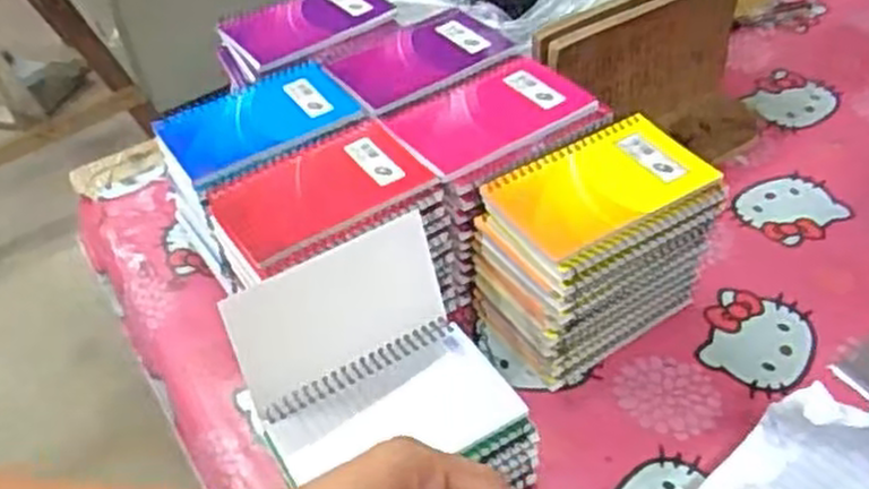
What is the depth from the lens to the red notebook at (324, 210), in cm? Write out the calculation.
Edges: (226, 253), (423, 161)
Real size across the line of sight ≈ 14.2 cm
Size in the image = √((423 - 226)² + (253 - 161)²) = 217 px
Focal length ≈ 870 px
Distance = focal length × real size / size in the image = 870 × 14.2 / 217 = 56.9 cm
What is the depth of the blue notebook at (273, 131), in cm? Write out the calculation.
Edges: (172, 160), (345, 88)
Real size across the line of sight ≈ 13.6 cm
Size in the image = √((345 - 172)² + (160 - 88)²) = 187 px
Distance = focal length × real size / size in the image = 870 × 13.6 / 187 = 63.3 cm
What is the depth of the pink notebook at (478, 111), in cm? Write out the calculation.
Edges: (382, 122), (600, 104)
Real size across the line of sight ≈ 15.6 cm
Size in the image = √((600 - 382)² + (122 - 104)²) = 219 px
Distance = focal length × real size / size in the image = 870 × 15.6 / 219 = 62.0 cm
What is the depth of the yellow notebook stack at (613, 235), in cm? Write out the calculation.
Edges: (577, 140), (577, 383)
Real size across the line of sight ≈ 16.4 cm
Size in the image = 383 - 140 = 243 px
Distance = focal length × real size / size in the image = 870 × 16.4 / 243 = 58.7 cm
